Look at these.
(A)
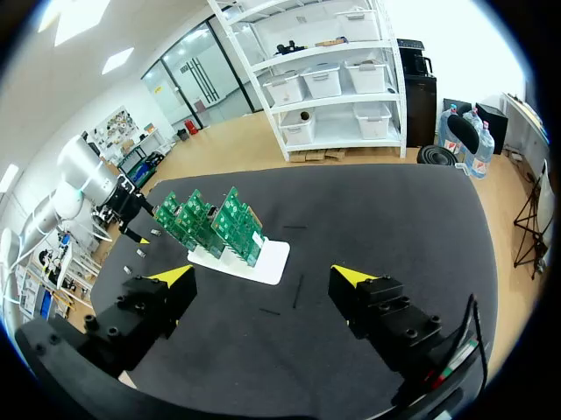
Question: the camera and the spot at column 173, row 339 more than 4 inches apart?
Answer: Yes.

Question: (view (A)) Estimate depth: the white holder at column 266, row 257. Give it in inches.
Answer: 12.5 inches.

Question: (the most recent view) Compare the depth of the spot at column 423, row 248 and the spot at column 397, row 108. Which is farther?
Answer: The spot at column 397, row 108.

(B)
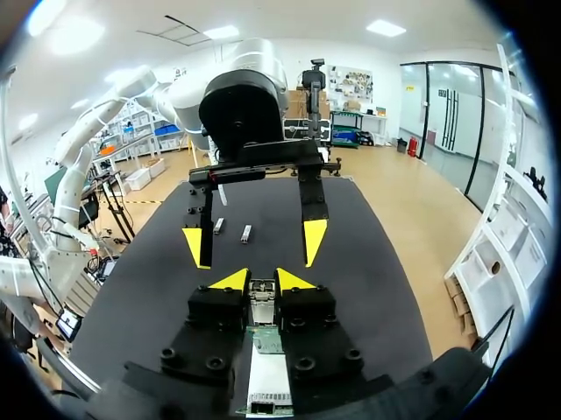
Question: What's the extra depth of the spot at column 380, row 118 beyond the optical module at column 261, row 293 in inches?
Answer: 126.5 inches.

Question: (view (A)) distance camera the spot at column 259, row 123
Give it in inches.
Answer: 110.4 inches.

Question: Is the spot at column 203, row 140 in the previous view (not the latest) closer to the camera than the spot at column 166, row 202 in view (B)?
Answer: No.

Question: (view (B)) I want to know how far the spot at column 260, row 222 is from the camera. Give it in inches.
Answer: 18.4 inches.

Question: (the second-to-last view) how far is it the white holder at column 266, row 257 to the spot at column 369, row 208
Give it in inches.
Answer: 8.2 inches.

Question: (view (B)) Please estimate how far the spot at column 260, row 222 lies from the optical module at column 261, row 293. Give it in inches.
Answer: 14.4 inches.

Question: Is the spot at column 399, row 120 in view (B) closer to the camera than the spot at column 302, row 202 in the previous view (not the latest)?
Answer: No.

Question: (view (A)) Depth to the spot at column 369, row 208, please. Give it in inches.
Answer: 11.9 inches.

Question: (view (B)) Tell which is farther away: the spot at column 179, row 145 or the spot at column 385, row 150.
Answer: The spot at column 179, row 145.

